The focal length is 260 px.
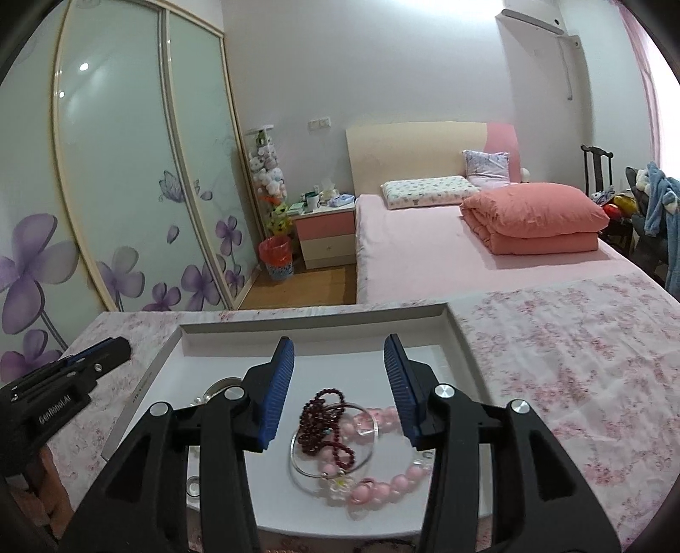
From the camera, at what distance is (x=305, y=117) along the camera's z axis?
182.8 cm

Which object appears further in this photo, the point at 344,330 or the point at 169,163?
the point at 169,163

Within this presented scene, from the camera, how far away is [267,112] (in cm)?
181.2

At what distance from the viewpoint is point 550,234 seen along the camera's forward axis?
841mm

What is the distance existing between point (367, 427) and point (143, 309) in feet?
3.861

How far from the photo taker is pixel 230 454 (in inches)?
1.75

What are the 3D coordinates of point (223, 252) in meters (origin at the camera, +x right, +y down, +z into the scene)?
(-0.790, -0.159, 1.659)

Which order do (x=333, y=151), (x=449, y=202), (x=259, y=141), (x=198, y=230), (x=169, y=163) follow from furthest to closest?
1. (x=333, y=151)
2. (x=259, y=141)
3. (x=449, y=202)
4. (x=198, y=230)
5. (x=169, y=163)

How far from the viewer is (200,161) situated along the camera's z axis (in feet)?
4.574

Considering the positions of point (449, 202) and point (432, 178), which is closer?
point (449, 202)

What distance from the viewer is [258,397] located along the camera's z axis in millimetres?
67

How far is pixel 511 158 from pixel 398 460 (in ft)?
7.862

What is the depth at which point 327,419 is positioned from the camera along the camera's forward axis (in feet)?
0.606

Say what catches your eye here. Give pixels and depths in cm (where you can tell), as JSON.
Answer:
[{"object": "floral tablecloth", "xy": [574, 383]}, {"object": "shallow white tray", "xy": [315, 330], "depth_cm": 27.9}, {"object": "sliding wardrobe", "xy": [106, 192]}, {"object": "silver bangle", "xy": [306, 470]}, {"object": "dark red bead strand", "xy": [325, 421]}, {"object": "pink bead bracelet", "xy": [383, 485]}]

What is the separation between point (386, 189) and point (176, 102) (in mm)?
1543

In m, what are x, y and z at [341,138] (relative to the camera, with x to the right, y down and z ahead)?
(0.019, -1.099, 1.903)

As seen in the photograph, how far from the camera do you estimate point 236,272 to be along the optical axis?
1.825m

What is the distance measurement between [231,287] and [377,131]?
159.9 centimetres
